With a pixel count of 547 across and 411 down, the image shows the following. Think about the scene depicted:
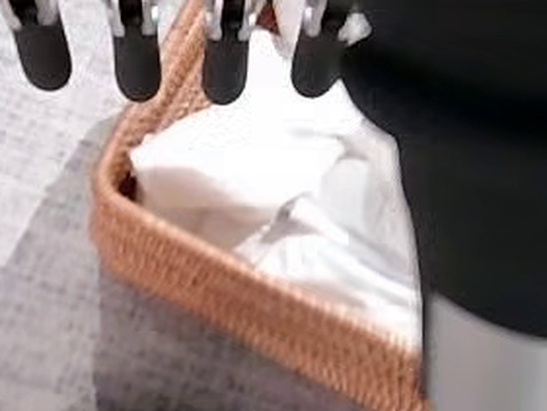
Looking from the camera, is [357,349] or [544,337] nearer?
[544,337]

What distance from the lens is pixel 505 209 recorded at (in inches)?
4.14

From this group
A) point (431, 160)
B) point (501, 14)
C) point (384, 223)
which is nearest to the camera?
point (501, 14)

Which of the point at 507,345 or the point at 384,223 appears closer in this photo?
the point at 507,345

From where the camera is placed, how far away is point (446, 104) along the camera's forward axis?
3.89 inches

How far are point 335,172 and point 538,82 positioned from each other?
316 mm

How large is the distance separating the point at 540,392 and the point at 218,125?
0.330 m

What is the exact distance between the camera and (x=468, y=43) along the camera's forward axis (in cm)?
9.0

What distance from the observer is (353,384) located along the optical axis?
1.572 ft

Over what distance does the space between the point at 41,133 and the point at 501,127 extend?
0.571 metres

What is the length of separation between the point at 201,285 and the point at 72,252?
0.186 m

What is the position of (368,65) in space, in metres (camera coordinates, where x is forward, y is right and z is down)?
(0.107, 0.016, -0.023)

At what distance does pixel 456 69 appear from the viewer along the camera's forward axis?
9.5 centimetres

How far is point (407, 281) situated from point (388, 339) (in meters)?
0.051

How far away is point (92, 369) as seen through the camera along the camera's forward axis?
1.726 feet

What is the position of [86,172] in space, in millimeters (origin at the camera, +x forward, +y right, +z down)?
(594, -185, -33)

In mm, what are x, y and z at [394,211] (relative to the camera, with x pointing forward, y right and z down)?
(395, 75, 5)

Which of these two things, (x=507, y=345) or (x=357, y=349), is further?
(x=357, y=349)

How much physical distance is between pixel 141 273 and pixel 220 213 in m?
0.113

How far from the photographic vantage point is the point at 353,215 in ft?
1.291

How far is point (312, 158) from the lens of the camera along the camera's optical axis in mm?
419

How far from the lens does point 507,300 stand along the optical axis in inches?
4.71

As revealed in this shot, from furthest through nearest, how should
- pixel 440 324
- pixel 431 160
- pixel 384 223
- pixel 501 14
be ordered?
pixel 384 223 > pixel 440 324 > pixel 431 160 > pixel 501 14
